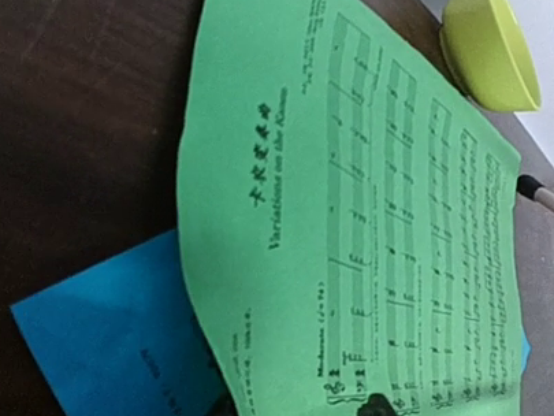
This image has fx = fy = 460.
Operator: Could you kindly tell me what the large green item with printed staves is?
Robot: It is a sheet of printed music.
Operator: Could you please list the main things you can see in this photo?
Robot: Printed sheets, a bowl, a dark tabletop
Operator: I need the actual distance from the lime bowl at pixel (493, 40) to the blue sheet at pixel (115, 368), not the on-screen one.
Robot: 28.2 centimeters
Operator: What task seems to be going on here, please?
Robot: Possibly handling or sorting paper sheets
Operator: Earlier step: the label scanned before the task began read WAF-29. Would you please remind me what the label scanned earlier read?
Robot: WAF-29
